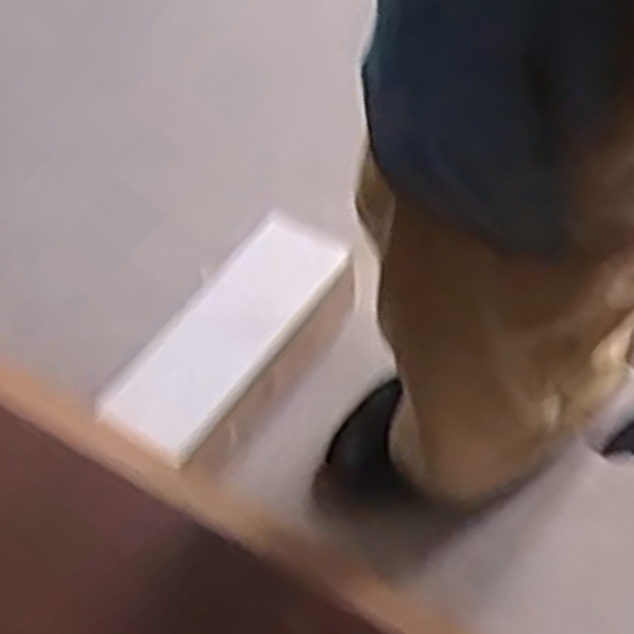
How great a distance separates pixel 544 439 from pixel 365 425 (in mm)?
156

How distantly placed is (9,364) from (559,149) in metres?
0.54

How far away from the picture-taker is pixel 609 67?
503 mm

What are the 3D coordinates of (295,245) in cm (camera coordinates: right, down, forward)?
(-1.8, -5.8, 93.0)

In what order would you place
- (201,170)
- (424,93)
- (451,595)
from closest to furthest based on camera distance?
(424,93) < (451,595) < (201,170)

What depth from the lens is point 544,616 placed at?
2.754ft

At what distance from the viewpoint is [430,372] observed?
683 millimetres

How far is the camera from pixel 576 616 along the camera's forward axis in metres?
0.84

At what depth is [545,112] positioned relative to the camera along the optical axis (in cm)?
50.2

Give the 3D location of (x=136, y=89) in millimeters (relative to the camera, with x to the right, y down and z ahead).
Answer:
(-212, -265, 1328)

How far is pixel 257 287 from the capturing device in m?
0.91

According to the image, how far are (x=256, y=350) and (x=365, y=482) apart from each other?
0.451 feet

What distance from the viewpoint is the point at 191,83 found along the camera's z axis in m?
1.37

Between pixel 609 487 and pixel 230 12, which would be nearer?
pixel 609 487

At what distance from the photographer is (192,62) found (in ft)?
4.46

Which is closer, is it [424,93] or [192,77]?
[424,93]

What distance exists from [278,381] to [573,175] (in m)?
0.45

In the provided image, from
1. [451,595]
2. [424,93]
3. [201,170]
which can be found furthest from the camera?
[201,170]

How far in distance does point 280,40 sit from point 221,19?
7.4 cm

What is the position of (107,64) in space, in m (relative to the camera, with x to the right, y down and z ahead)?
(-0.245, -0.294, 1.322)

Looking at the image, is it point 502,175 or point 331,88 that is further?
point 331,88

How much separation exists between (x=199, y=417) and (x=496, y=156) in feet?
1.33

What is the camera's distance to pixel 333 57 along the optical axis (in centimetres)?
139.0
